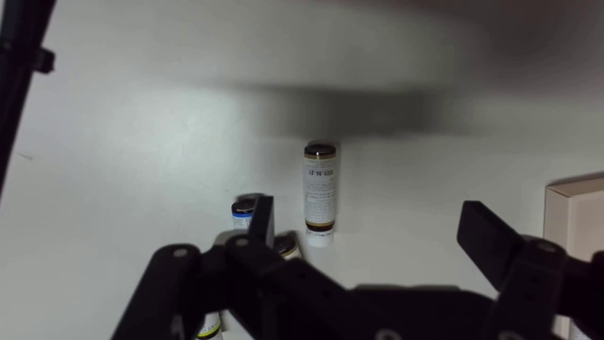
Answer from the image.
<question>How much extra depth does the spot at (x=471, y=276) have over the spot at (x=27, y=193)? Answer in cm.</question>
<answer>4.5</answer>
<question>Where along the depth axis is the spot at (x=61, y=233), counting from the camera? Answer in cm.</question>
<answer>27.6</answer>
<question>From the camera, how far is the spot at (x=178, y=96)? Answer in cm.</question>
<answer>25.2</answer>
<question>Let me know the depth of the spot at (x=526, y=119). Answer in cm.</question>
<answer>27.2</answer>
